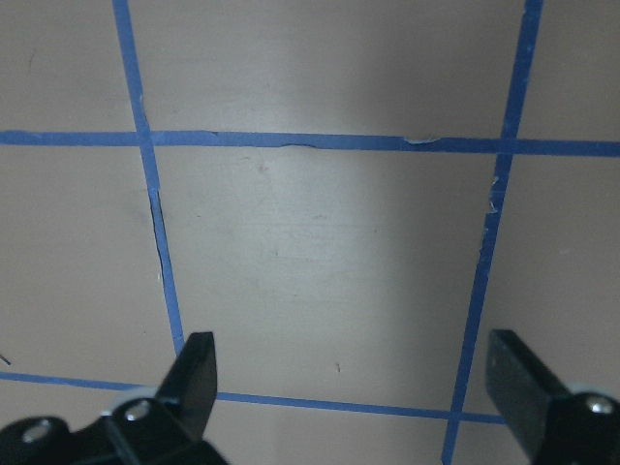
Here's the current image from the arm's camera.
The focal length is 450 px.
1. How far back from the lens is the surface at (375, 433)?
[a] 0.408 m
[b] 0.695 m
a
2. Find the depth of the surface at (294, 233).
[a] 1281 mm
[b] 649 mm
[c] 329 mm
c
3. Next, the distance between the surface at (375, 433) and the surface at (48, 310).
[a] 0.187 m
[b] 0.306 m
b
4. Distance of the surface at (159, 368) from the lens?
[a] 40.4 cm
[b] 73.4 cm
a
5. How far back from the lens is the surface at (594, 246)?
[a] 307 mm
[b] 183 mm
a
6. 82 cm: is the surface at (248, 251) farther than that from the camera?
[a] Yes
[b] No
b
